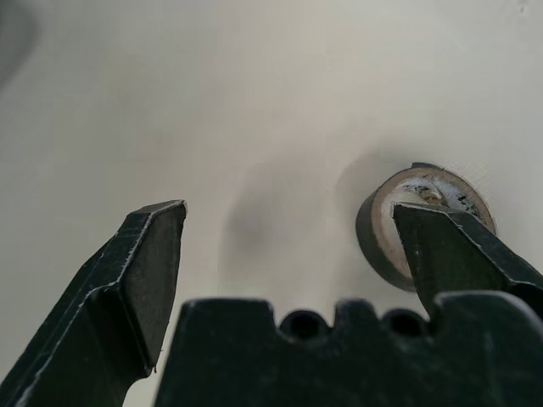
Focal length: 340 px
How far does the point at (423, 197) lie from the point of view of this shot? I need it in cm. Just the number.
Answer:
13.3
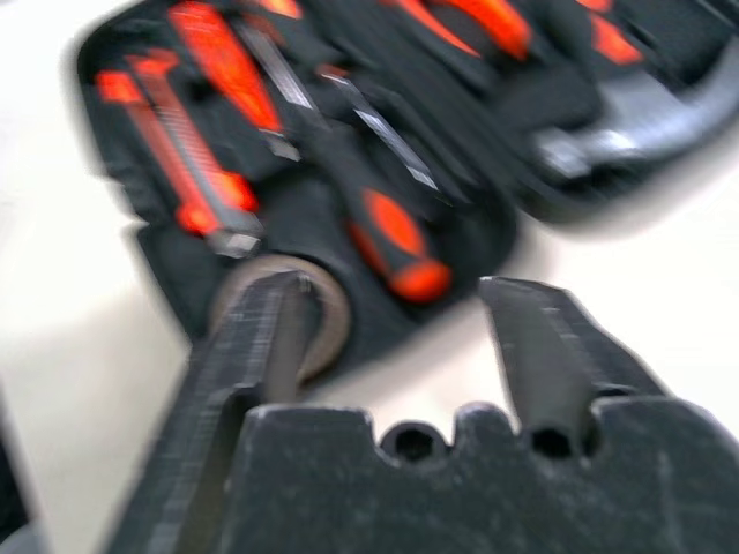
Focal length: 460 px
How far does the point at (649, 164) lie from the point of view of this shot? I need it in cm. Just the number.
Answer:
18.1
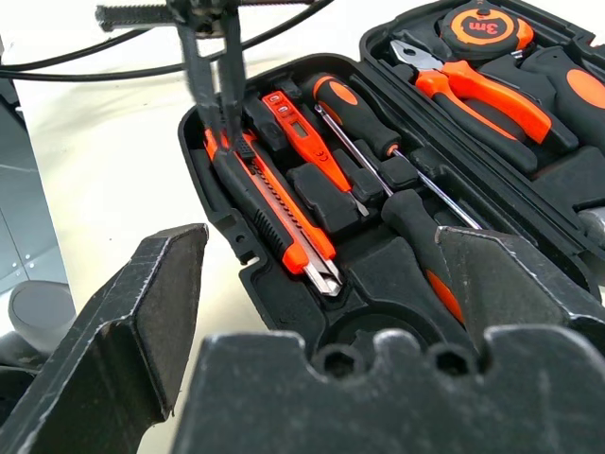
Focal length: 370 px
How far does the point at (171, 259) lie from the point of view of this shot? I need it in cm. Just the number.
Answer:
7.4
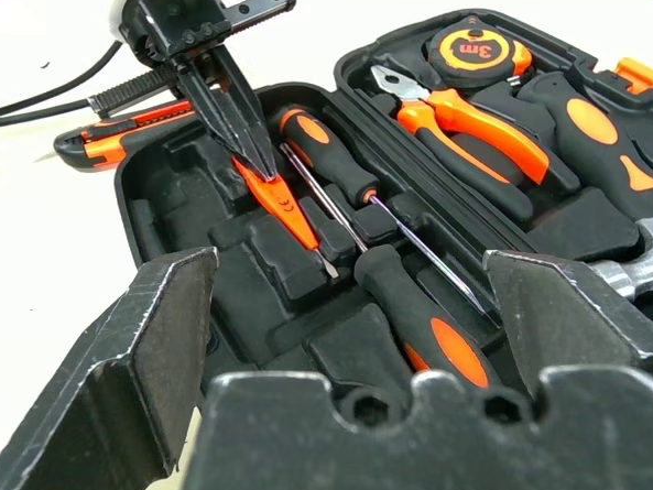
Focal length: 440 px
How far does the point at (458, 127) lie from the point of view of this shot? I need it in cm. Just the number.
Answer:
25.7
